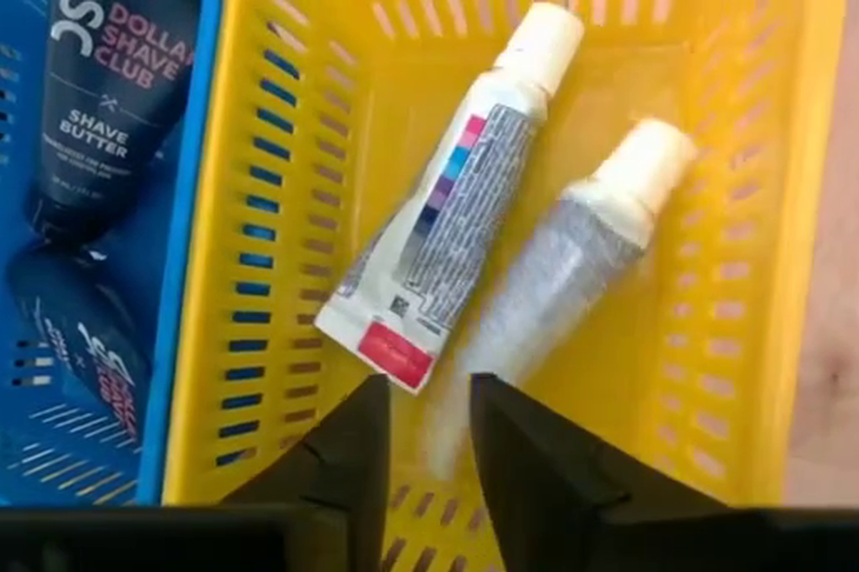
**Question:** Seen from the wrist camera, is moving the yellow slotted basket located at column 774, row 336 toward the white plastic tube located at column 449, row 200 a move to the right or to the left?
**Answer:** left

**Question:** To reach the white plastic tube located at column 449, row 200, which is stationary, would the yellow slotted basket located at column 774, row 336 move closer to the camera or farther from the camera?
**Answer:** farther

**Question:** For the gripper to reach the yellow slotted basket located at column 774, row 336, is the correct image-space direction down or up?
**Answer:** up

